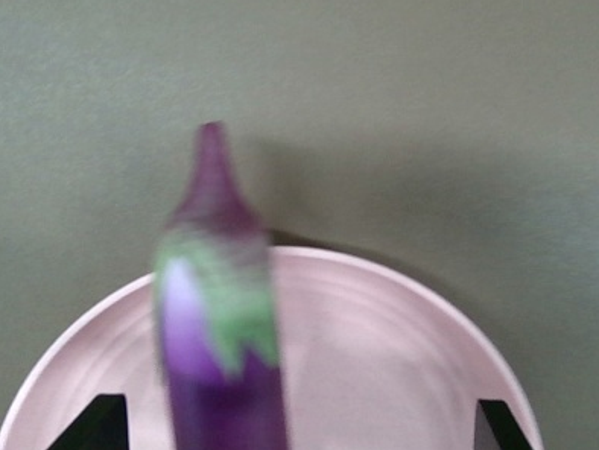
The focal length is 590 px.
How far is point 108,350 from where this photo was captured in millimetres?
213

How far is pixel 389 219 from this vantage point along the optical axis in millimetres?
224

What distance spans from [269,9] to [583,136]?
130 mm

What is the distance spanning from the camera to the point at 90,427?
5.29 inches

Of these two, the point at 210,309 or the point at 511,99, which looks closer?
the point at 210,309

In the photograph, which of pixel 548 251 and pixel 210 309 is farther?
pixel 548 251

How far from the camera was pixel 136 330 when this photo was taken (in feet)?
0.70

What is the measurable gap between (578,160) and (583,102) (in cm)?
2.2

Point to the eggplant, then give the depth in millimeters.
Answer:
(230, 449), 162 millimeters

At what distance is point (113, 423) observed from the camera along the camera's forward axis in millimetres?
146

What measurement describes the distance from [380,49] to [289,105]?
4.0cm

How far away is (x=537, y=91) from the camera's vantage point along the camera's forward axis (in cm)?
22.0

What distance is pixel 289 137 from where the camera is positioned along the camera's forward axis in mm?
220

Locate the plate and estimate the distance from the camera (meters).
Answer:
[380, 371], 0.221 meters

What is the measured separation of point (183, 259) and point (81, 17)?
4.43 inches

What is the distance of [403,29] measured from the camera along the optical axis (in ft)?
0.71

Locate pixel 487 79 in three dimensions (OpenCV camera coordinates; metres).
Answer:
(0.072, -0.055, 0.219)

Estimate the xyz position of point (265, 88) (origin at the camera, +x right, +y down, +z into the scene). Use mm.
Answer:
(-12, -51, 219)

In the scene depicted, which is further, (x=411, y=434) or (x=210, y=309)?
(x=411, y=434)
